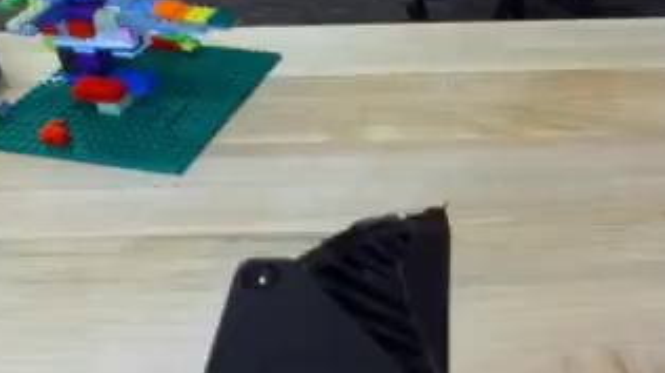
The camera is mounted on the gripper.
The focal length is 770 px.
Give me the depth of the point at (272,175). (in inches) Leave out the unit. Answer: 19.8
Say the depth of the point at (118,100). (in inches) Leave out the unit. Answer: 22.6
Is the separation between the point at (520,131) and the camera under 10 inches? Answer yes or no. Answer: No
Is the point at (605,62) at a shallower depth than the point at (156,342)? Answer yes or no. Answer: No
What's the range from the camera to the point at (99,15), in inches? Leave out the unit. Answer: 22.3
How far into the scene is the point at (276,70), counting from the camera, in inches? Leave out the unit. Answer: 24.1
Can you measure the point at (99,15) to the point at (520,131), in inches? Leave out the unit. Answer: 12.0
